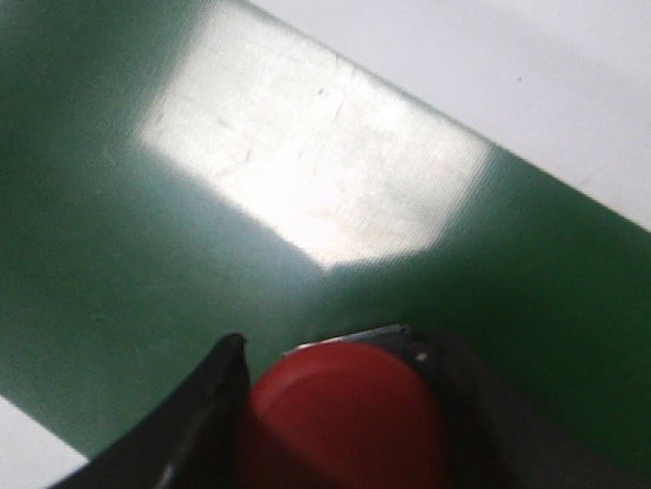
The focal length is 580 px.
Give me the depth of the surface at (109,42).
approximately 19.4 cm
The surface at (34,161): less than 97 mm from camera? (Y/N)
N
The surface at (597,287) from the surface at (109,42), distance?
approximately 17.4 cm
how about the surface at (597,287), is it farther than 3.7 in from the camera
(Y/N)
Y
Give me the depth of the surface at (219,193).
approximately 18.6 cm
